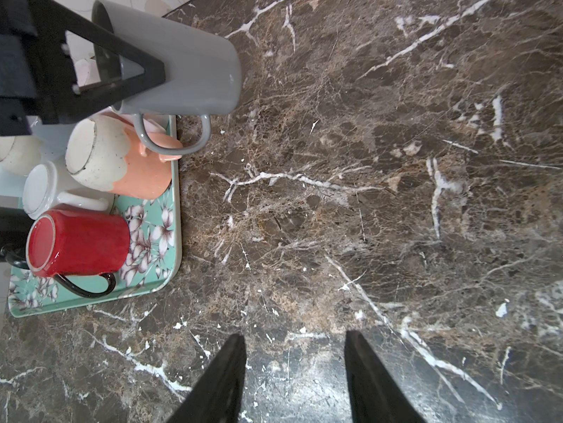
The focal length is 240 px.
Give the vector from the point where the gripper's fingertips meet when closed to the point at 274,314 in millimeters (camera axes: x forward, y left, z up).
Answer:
(170, 11, -57)

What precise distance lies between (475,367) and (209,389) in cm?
22.3

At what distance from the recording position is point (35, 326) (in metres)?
0.48

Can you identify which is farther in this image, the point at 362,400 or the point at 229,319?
the point at 229,319

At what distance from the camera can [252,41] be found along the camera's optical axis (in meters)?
0.34

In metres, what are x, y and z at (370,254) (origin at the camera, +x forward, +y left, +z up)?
(0.229, -0.089, -0.040)

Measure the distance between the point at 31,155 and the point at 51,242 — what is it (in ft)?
0.60

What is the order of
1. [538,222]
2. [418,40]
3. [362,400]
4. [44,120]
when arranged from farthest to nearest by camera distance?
[418,40], [538,222], [44,120], [362,400]

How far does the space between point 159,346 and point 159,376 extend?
0.03 metres

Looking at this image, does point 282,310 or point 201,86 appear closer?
point 201,86

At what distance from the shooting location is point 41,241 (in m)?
0.33

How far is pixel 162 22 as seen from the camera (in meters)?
0.20

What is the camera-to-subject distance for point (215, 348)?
0.29 metres

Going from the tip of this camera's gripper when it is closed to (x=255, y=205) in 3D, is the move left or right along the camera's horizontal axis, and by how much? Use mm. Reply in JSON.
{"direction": "left", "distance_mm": 36}

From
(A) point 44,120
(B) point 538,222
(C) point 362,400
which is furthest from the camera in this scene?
(B) point 538,222

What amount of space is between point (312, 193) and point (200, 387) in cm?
21.5

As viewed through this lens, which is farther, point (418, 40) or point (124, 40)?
point (418, 40)

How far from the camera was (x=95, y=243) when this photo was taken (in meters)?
0.34

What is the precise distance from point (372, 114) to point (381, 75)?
1.61 inches

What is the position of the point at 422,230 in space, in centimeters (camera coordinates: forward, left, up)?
(21.1, -13.1, -1.7)

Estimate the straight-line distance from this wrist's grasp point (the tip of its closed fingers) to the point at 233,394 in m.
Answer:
0.03

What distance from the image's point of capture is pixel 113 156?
0.954 ft

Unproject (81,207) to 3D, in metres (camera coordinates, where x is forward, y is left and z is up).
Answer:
(0.357, 0.285, 0.006)

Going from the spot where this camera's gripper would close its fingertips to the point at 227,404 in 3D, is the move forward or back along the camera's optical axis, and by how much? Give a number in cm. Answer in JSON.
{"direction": "back", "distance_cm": 1.8}

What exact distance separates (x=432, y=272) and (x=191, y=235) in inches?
11.42

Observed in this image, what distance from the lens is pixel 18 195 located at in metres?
0.48

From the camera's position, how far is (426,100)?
0.23m
